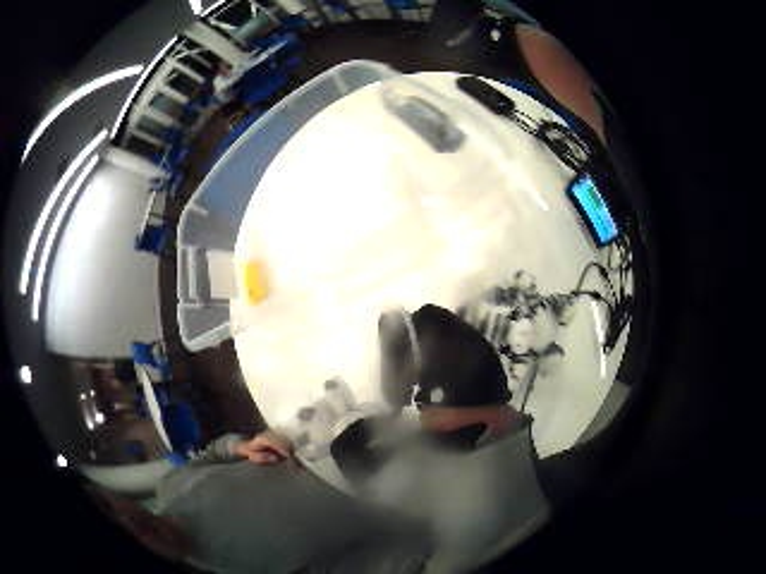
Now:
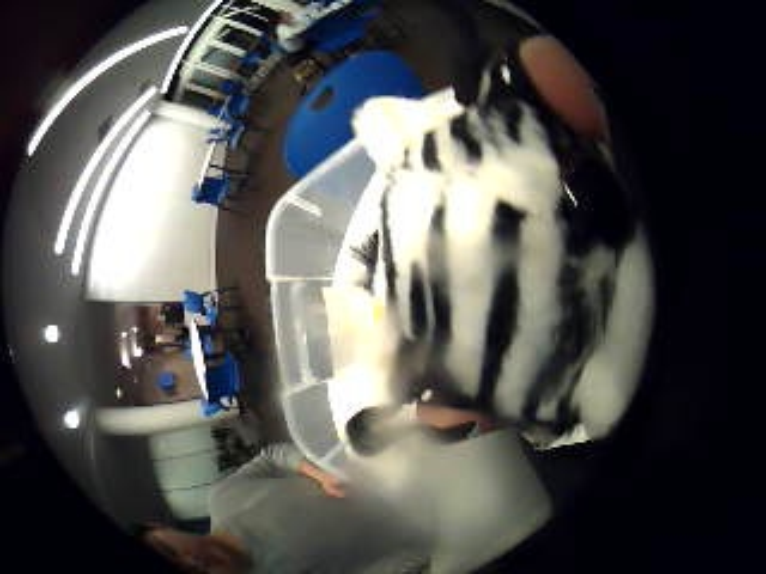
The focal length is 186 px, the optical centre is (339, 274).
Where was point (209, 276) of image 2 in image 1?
[155, 327]
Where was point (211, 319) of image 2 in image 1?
[163, 371]
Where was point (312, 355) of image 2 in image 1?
[198, 280]
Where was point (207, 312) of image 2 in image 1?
[157, 363]
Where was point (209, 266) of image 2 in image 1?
[154, 318]
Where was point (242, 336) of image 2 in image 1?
[197, 387]
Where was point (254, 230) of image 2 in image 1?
hidden
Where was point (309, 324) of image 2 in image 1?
[200, 267]
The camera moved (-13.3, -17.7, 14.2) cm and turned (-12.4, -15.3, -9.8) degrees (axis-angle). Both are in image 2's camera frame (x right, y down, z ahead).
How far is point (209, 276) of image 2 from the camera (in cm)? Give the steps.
In image 1: (155, 327)
Lens distortion: too large to triangulate
Depth by eye ≈ 358.5 cm
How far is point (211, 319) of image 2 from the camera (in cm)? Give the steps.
In image 1: (163, 371)
Lens distortion: too large to triangulate
Depth by eye ≈ 228.8 cm
